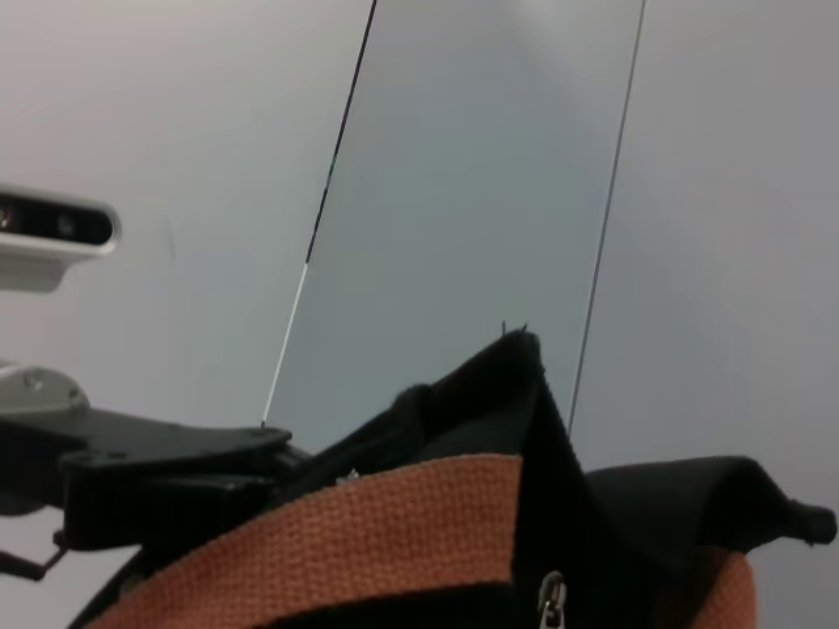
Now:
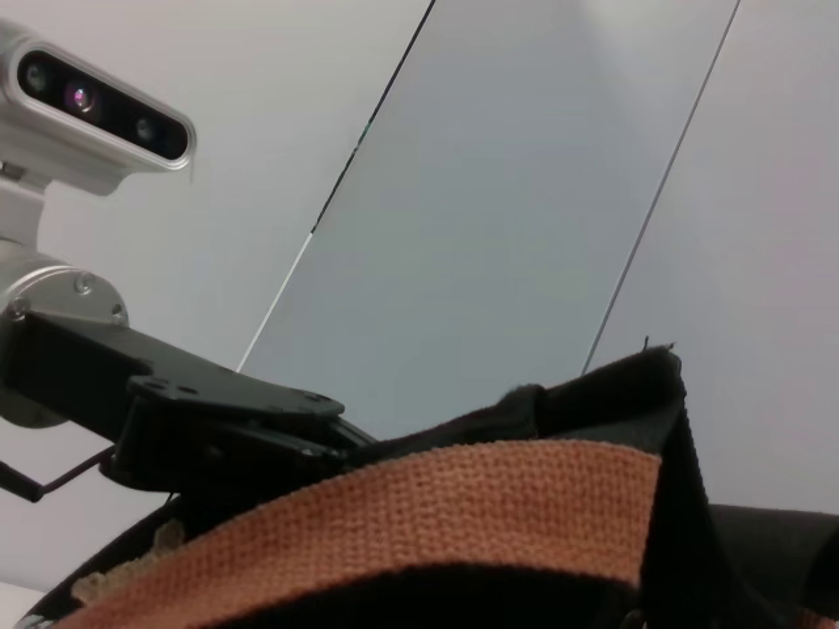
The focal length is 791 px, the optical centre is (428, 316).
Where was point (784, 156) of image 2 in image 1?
[714, 101]
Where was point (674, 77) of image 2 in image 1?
[595, 51]
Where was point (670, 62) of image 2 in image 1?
[588, 37]
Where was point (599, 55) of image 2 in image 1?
[521, 47]
